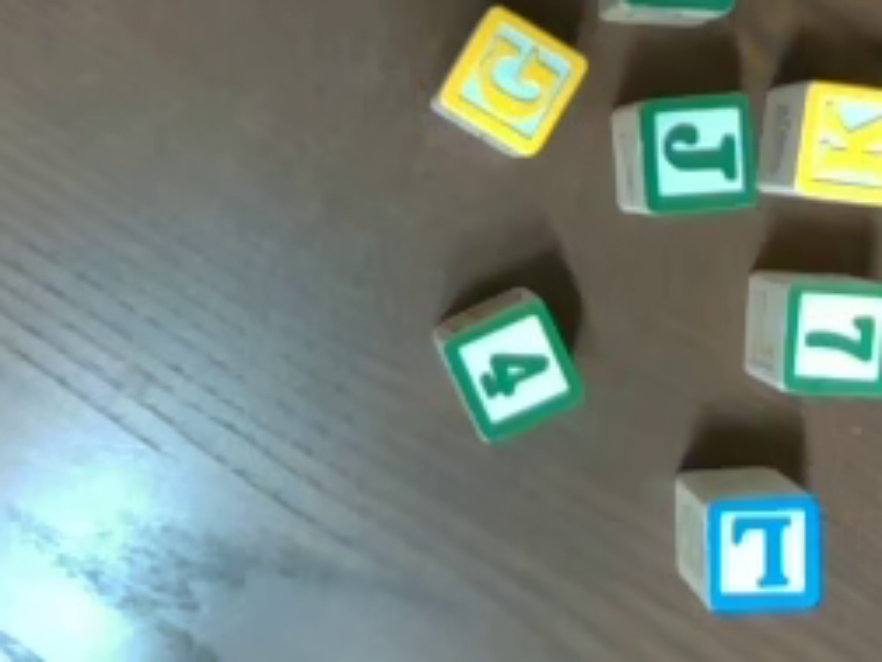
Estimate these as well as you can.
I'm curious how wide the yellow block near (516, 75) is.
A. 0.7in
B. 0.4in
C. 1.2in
C

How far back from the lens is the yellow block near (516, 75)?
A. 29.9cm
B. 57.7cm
A

